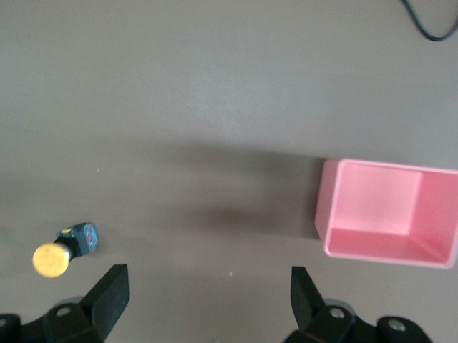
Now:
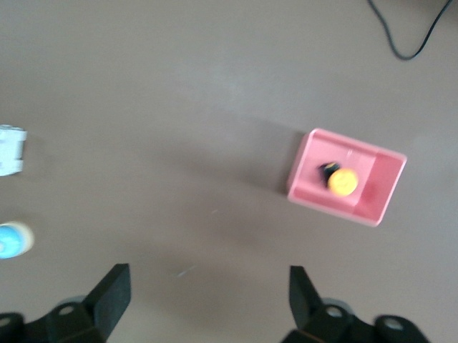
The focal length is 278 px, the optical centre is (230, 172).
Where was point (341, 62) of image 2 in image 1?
[357, 60]
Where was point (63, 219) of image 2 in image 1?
hidden
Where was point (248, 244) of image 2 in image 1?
[280, 305]
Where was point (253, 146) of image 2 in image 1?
[264, 186]
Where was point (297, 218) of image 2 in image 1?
[335, 262]
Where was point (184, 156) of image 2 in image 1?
[181, 213]
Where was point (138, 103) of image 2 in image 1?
[111, 161]
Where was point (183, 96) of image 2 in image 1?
[165, 141]
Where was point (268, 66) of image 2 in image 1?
[264, 83]
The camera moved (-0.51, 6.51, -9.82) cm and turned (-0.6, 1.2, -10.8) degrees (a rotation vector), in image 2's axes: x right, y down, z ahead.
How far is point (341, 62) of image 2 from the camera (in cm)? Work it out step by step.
Match in image 1: (357, 60)
Lens distortion: small
With the camera's turn undone = (357, 60) rotated by (0.6, -1.2, 10.8) degrees = (369, 83)
Shift in x = 369 - 341 = 28 px
Pixels from centre = 369 - 230 = 139 px
Depth = (focal length · move right - pixels from centre · move ahead) / shift = (278 · (-0.51) - 139 · (-9.82)) / 28 = (-141.78 - (-1364.98)) / 28 = 1223.2 / 28 = 43.7 cm
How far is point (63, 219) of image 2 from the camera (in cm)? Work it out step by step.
Match in image 1: hidden, so can't triangulate
Estimated depth ≈ 49.1 cm
